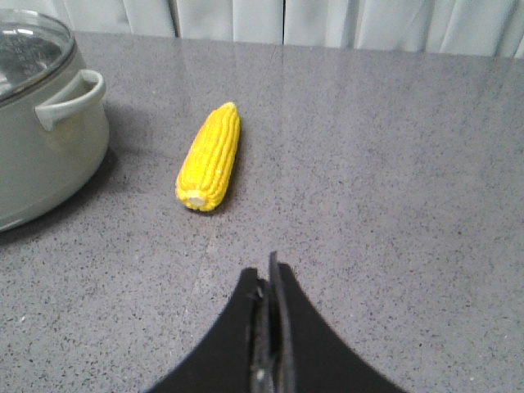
I'd like to know the width of the yellow corn.
(A) 1.6 centimetres
(B) 4.7 centimetres
(C) 2.3 centimetres
(D) 3.3 centimetres
(B)
Give me the depth of the yellow corn.
(A) 8.9 centimetres
(B) 38.9 centimetres
(C) 18.6 centimetres
(D) 4.3 centimetres
(B)
